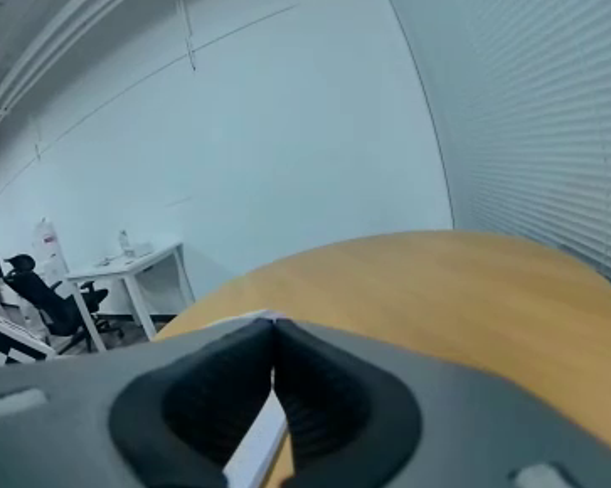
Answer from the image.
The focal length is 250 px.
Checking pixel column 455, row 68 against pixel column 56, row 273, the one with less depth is pixel column 455, row 68.
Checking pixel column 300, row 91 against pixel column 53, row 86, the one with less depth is pixel column 300, row 91.
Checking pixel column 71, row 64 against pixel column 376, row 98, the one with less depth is pixel column 376, row 98.
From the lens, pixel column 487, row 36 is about 0.51 meters away.
